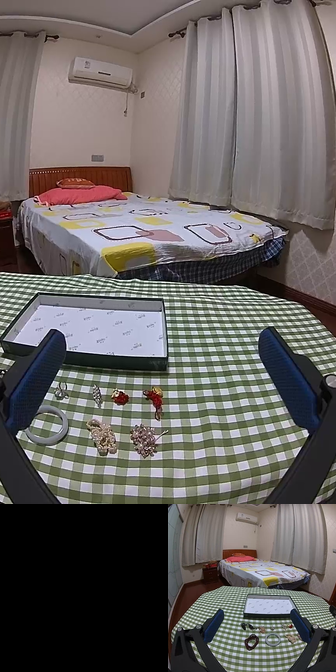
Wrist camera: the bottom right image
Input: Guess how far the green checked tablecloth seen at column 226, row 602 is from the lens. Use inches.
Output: Approx. 21.3 inches.
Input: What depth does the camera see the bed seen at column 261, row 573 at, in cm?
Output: Approx. 97.7 centimetres.
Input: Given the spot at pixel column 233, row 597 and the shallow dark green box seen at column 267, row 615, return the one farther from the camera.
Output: The spot at pixel column 233, row 597.
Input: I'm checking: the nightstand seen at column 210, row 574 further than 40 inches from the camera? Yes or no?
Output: Yes.
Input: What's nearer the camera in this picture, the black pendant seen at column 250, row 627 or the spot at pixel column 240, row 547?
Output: The black pendant seen at column 250, row 627.
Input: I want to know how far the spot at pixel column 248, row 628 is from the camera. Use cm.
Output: Approx. 35.1 centimetres.
